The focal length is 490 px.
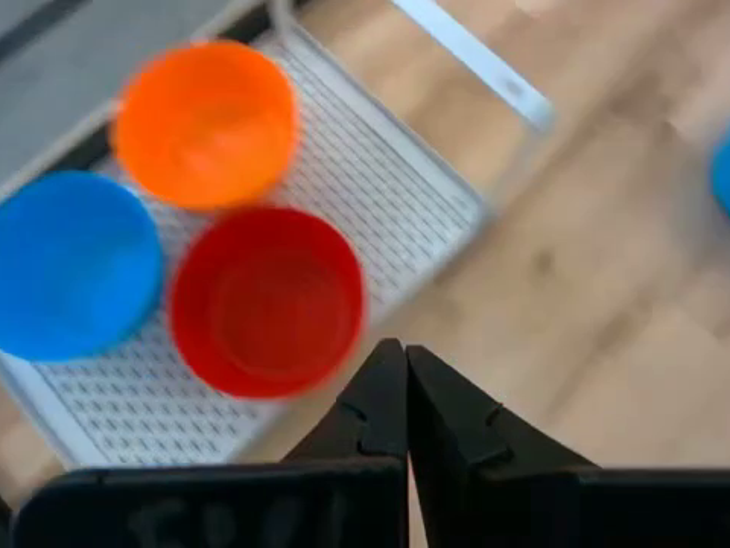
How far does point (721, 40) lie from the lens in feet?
1.305

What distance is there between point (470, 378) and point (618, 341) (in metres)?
0.106

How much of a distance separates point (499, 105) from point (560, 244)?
0.118 meters

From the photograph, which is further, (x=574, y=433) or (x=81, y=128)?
(x=81, y=128)

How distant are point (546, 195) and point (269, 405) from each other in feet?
0.810

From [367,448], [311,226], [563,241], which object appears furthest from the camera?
[563,241]

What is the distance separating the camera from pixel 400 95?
383mm

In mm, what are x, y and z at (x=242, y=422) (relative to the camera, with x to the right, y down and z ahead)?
(-80, 97, 320)

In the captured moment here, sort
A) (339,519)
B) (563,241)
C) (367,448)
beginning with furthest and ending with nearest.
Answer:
(563,241) > (367,448) > (339,519)

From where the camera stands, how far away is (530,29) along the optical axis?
39.9cm

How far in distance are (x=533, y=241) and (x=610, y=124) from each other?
0.384 feet

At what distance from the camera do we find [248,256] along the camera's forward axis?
1.111ft

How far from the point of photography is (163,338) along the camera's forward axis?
333mm

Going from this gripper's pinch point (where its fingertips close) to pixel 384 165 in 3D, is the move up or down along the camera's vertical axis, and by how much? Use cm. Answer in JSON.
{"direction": "up", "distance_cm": 10.0}

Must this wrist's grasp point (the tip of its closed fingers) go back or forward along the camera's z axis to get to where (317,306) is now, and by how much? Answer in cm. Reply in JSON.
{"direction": "forward", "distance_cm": 22.5}

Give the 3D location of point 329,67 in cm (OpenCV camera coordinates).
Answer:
(-2.8, -16.1, 38.5)

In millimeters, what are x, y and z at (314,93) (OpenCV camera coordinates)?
(-39, -139, 380)

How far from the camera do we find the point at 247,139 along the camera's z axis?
362 mm

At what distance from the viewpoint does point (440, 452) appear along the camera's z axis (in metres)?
0.074

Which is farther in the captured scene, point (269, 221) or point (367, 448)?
point (269, 221)

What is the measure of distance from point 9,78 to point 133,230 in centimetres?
142.6

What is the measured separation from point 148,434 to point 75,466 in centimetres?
4.9

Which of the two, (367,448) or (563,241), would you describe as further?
(563,241)

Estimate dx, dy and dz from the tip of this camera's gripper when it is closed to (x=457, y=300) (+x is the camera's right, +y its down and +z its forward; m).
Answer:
(0.054, -0.002, 0.234)

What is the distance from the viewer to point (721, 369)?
33.2 centimetres

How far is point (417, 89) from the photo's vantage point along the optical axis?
15.13 inches

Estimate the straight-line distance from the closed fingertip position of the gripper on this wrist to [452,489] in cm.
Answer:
4.2
